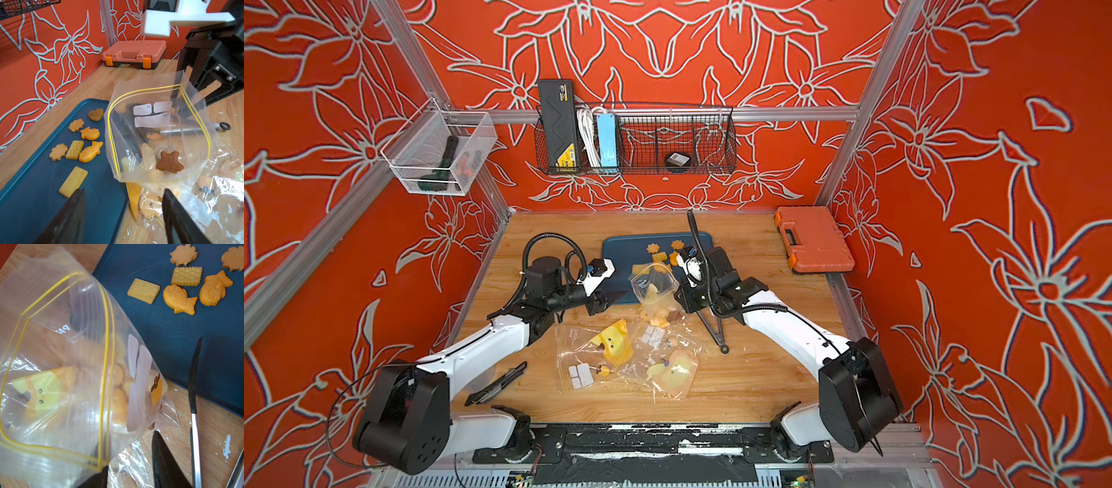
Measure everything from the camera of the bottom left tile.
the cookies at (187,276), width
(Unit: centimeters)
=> 3 cm
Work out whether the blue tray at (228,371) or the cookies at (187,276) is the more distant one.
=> the cookies
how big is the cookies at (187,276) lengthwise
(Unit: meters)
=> 0.05 m
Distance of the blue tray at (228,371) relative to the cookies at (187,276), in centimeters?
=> 16 cm
